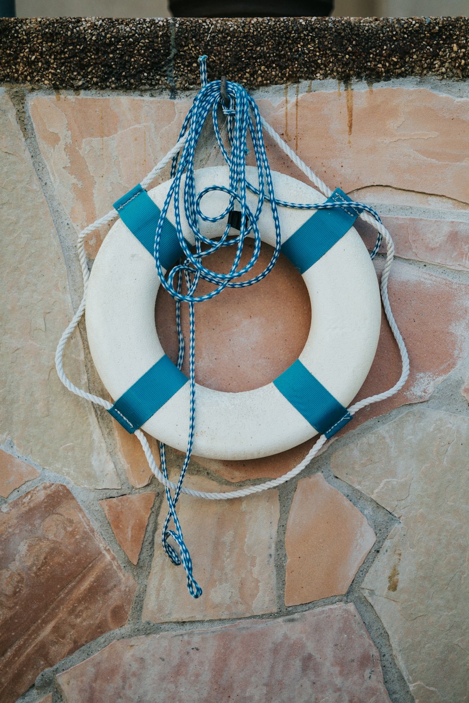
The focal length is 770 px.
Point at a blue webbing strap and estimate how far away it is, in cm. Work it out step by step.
Pixel: (147, 223)
Edges: (125, 194), (176, 261)
Span in the image = √((176 − 125)² + (261 − 194)²) = 84 px
Physical span ≈ 20.1 cm
Depth = focal length × physical span ÷ span in the image = 770 × 20.1 ÷ 84 = 184.3 cm
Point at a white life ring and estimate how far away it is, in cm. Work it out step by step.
Pixel: (260, 405)
Edges: (88, 333), (379, 325)
Span in the image = √((379 − 88)² + (333 − 325)²) = 291 px
Physical span ≈ 70.2 cm
Depth = focal length × physical span ÷ span in the image = 770 × 70.2 ÷ 291 = 185.8 cm
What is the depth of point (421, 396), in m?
1.999
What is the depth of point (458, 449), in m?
2.011
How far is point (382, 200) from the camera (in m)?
1.959
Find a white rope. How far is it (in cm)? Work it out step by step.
Pixel: (322, 438)
Edges: (56, 365), (387, 301)
Span in the image = √((387 − 56)² + (365 − 301)²) = 337 px
Physical span ≈ 84.7 cm
Depth = focal length × physical span ÷ span in the image = 770 × 84.7 ÷ 337 = 193.5 cm
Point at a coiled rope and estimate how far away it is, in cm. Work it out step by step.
Pixel: (195, 267)
Edges: (191, 592), (241, 86)
Span in the image = √((241 − 191)² + (592 − 86)²) = 508 px
Physical span ≈ 120.7 cm
Depth = focal length × physical span ÷ span in the image = 770 × 120.7 ÷ 508 = 183.0 cm
